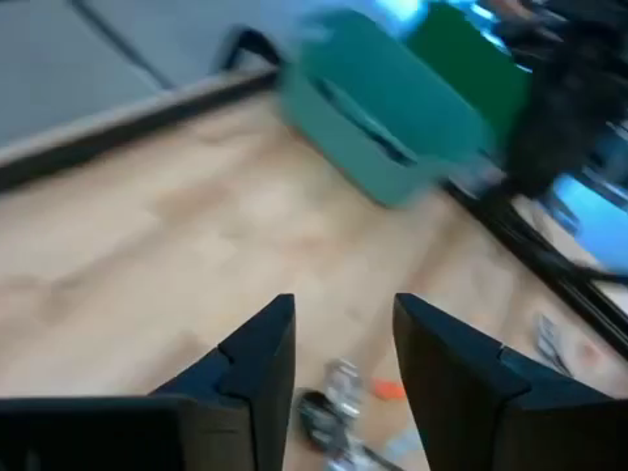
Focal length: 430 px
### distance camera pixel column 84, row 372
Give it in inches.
12.6 in

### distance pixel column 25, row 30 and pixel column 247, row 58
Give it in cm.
146.0 cm

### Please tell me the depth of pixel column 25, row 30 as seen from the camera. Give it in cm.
157.2 cm

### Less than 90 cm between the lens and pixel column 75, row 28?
no

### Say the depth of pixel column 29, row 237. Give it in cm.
35.4 cm

